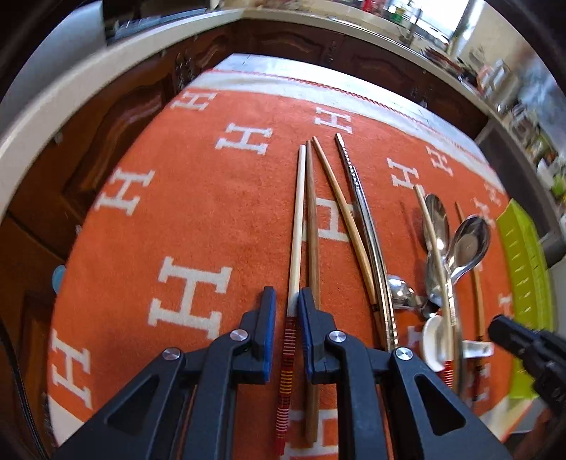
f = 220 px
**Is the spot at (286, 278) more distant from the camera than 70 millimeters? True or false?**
True.

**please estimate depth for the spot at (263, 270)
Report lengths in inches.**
Around 5.2 inches.

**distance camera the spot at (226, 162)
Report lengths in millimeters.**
Around 169 millimeters.

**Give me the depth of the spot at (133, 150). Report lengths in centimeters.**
Around 16.2 centimeters.

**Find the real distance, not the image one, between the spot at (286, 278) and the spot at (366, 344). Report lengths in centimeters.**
Around 6.8 centimeters.

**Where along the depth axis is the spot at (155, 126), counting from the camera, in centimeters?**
Around 18.1 centimeters.

